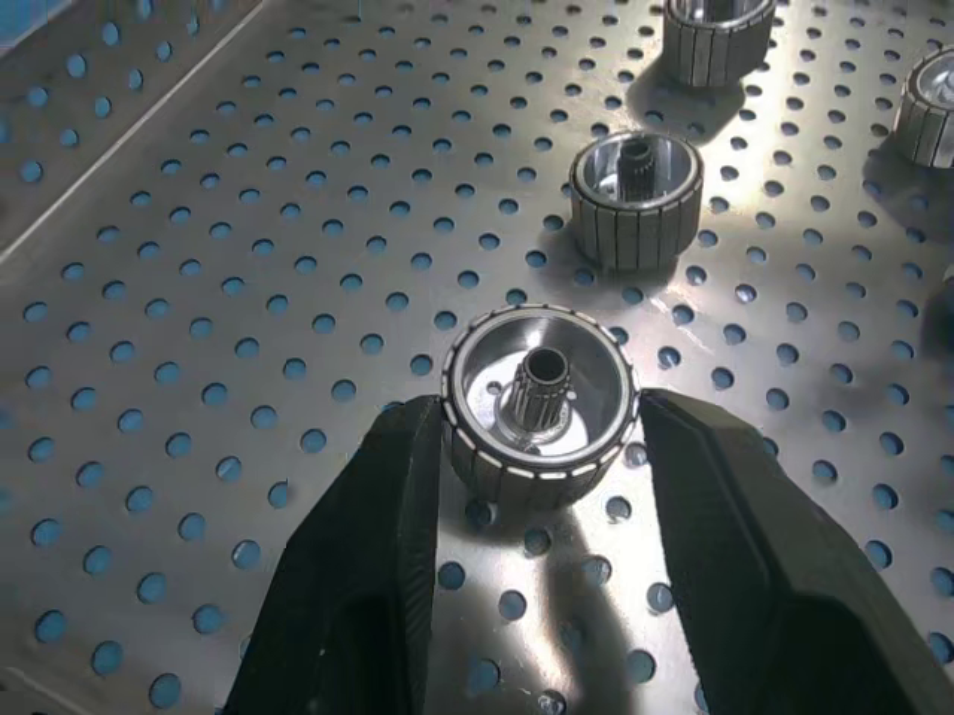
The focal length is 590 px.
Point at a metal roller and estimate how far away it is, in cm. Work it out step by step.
Position in the image: (713, 37)
Edges: (664, 43), (768, 43)
Size in the image = 768 − 664 = 104 px
True size ≈ 3.4 cm
Distance = focal length × true size ÷ size in the image = 590 × 3.4 ÷ 104 = 19.3 cm
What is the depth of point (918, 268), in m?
0.174
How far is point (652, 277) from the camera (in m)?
0.170
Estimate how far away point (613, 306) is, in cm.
16.5
